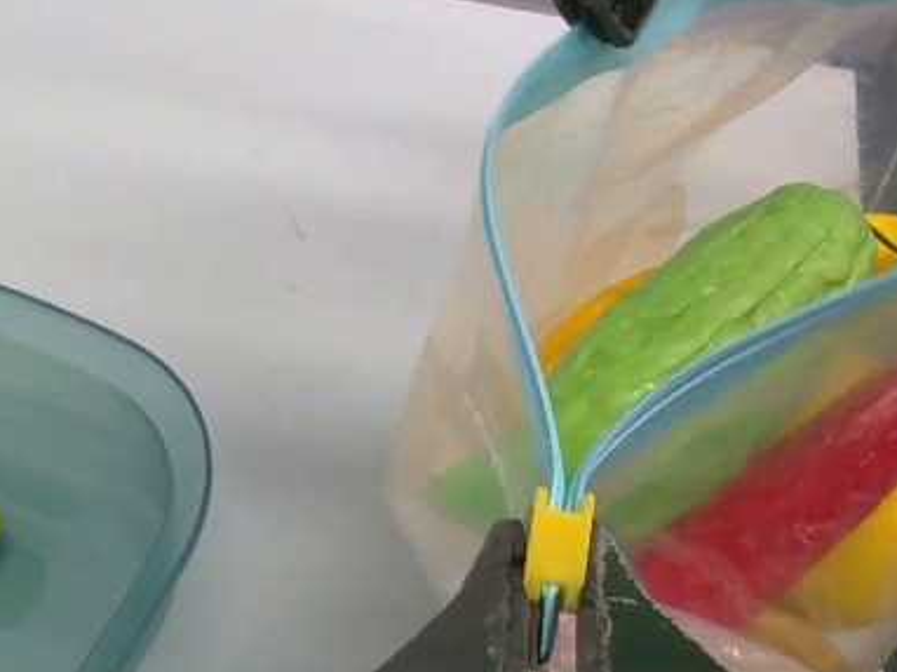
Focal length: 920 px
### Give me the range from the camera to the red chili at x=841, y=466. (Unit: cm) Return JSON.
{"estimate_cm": 20.2}

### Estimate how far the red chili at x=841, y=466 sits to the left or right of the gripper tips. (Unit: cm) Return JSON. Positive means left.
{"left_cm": -6.3}

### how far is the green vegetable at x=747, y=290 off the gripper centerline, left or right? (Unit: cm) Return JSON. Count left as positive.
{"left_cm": -4.1}

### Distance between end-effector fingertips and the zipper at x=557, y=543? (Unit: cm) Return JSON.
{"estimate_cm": 2.3}

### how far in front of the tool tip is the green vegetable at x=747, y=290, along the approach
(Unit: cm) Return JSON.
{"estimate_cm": 6.9}

